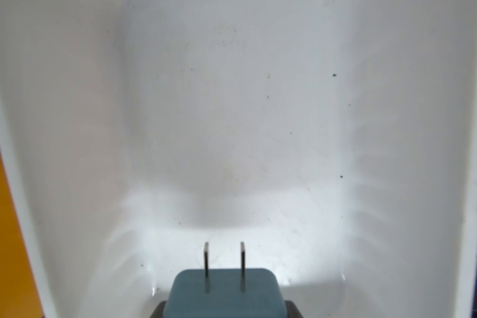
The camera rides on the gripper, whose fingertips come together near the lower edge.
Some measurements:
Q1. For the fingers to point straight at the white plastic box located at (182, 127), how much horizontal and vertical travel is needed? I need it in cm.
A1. 2.7 to the left; 5.7 up

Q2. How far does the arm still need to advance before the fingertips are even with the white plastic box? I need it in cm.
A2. 7.4

